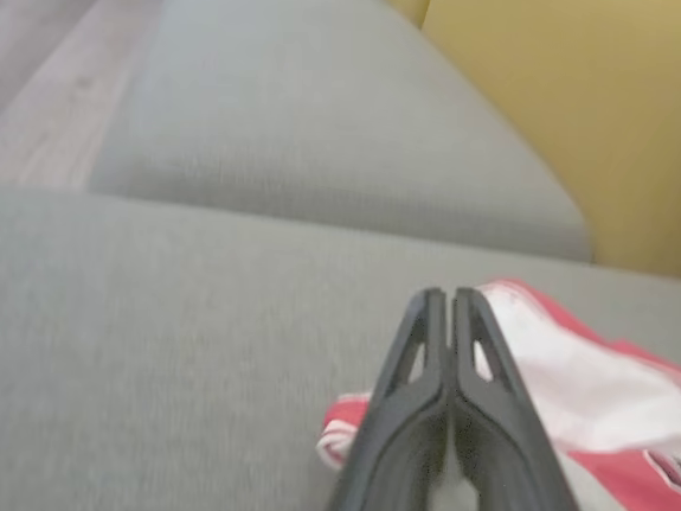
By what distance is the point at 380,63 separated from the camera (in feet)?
2.966

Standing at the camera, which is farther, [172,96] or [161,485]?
[172,96]

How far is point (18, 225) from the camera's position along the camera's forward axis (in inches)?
14.16

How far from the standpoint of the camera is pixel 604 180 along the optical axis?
741 millimetres

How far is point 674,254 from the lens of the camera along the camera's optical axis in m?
0.655

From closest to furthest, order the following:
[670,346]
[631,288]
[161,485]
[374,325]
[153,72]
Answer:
[161,485] < [374,325] < [670,346] < [631,288] < [153,72]

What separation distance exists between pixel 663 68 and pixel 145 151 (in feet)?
1.967

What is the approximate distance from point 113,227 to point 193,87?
327mm

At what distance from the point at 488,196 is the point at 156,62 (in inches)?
16.83

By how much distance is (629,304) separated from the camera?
45.4 cm

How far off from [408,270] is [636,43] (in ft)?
1.800

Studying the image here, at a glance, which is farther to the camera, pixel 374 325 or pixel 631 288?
pixel 631 288

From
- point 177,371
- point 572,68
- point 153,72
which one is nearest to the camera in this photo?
point 177,371

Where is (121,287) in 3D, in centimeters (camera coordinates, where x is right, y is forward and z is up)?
(-11.2, 32.6, -1.7)

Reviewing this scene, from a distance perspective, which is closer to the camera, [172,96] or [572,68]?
[172,96]

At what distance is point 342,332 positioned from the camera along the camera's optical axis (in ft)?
1.081

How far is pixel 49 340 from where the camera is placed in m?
0.283

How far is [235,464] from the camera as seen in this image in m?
0.246

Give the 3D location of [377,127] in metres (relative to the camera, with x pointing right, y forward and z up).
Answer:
(0.043, 0.672, 0.147)

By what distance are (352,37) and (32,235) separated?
29.93 inches

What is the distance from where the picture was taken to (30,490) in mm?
223

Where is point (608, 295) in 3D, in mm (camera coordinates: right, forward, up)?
(224, 458, -34)

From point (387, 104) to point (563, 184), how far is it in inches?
11.77
